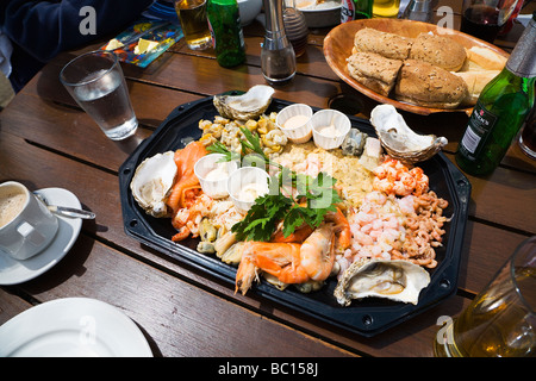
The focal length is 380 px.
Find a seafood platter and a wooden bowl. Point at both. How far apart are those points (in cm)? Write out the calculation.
Seafood platter: at (303, 206), depth: about 42.7 cm
Wooden bowl: at (396, 26), depth: about 62.2 cm
Difference in the image plane: about 33.6 cm
Depth difference = 62.2 - 42.7 = 19.5 cm
Distance = sqrt(difference in the image plane^2 + depth difference^2) = sqrt(33.6^2 + 19.5^2) = 38.8 cm
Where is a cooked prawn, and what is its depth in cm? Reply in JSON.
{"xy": [288, 260], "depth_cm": 40.2}
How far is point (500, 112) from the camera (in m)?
0.417
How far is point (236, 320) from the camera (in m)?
0.399
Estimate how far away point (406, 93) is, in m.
0.521
